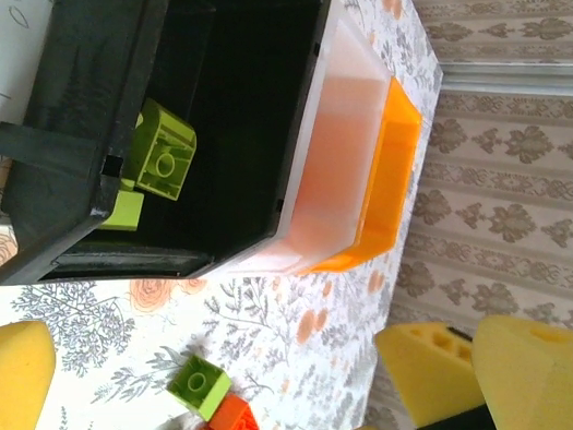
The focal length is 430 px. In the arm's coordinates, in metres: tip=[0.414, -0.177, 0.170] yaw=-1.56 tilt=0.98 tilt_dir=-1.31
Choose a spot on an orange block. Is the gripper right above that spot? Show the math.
Orange block: at (233, 421)
Going straight down, the gripper lands at: (35, 246)
Gap right in the image ≈ 0.156 m
Gap up in the image ≈ -0.220 m
Image right, in the arm's axes = (cos(yaw), sin(yaw)) = (cos(-1.56), sin(-1.56)) = (0.011, -1.000)
Image up, in the arm's axes = (-sin(yaw), cos(yaw)) = (1.000, 0.011)
Move = gap right × image right + gap up × image up = 0.156 × (0.011, -1.000) + (-0.220) × (1.000, 0.011) = (-0.218, -0.158) m
New position = tip + move = (0.414, -0.177) + (-0.218, -0.158) = (0.196, -0.335) m
Length of the move = √((-0.218)² + (-0.158)²) = 0.269 m
Lined up (within 0.02 m)? 0.269 ≥ 0.02, so no
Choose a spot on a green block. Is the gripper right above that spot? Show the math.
Green block: at (201, 385)
Going straight down, the gripper lands at: (35, 246)
Gap right in the image ≈ 0.124 m
Gap up in the image ≈ -0.163 m
Image right, in the arm's axes = (cos(yaw), sin(yaw)) = (cos(-1.56), sin(-1.56)) = (0.011, -1.000)
Image up, in the arm's axes = (-sin(yaw), cos(yaw)) = (1.000, 0.011)
Move = gap right × image right + gap up × image up = 0.124 × (0.011, -1.000) + (-0.163) × (1.000, 0.011) = (-0.162, -0.126) m
New position = tip + move = (0.414, -0.177) + (-0.162, -0.126) = (0.252, -0.303) m
Length of the move = √((-0.162)² + (-0.126)²) = 0.205 m
Lined up (within 0.02 m)? 0.205 ≥ 0.02, so no
